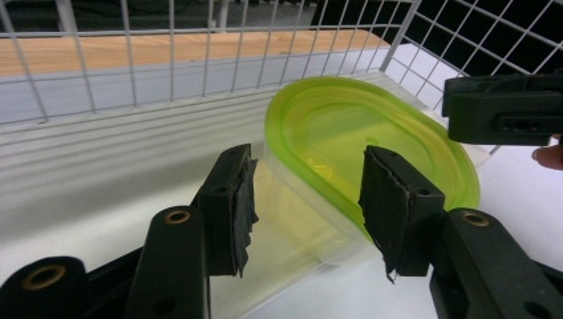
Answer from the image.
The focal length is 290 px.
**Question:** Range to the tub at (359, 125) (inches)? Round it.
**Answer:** Depth: 6 inches.

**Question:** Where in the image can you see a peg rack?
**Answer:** I don't see the peg rack anywhere in the frame.

